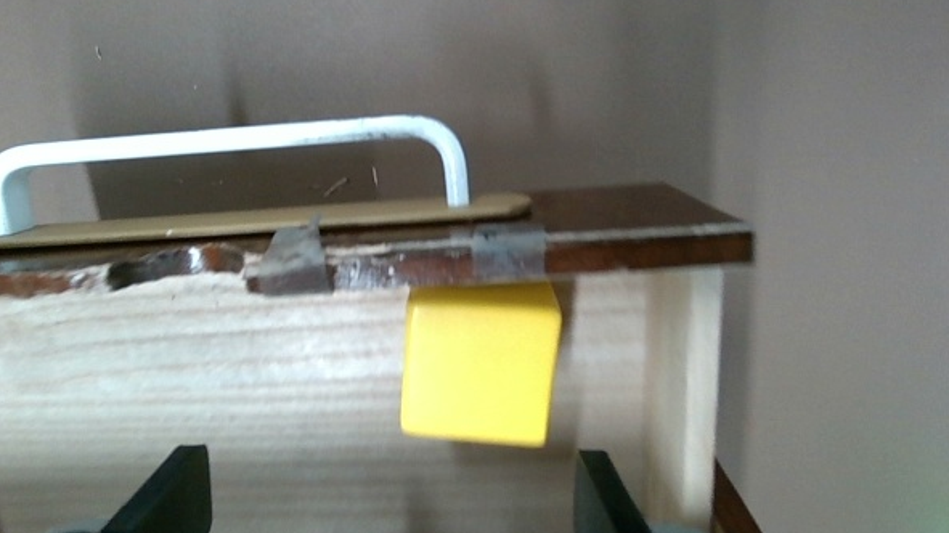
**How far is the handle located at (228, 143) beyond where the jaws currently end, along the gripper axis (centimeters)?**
5.1 cm.

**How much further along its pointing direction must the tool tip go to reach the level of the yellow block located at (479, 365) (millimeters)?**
37 mm.

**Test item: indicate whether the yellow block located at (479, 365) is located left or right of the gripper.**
Right.

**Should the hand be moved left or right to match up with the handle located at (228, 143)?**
Left.

